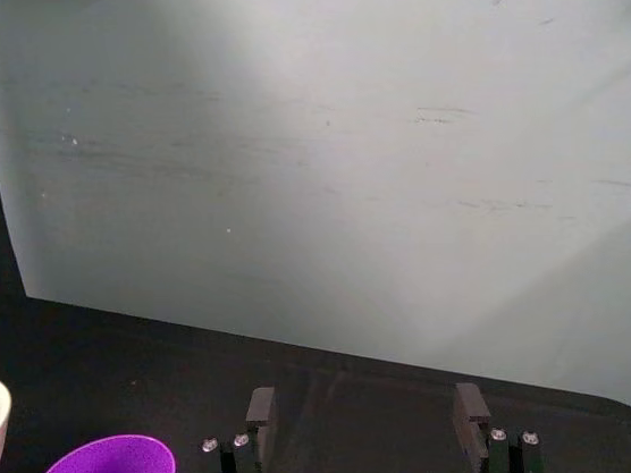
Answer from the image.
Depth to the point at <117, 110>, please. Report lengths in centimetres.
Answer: Close to 83.3 cm.
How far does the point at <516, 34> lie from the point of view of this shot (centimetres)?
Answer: About 63.9 cm.
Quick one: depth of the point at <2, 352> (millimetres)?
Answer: 485 mm, roughly.
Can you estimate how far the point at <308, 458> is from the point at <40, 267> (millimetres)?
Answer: I'd say 857 mm.
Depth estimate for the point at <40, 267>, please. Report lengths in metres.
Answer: I'd say 0.977 m.
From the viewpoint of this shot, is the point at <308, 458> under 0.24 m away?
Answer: nope
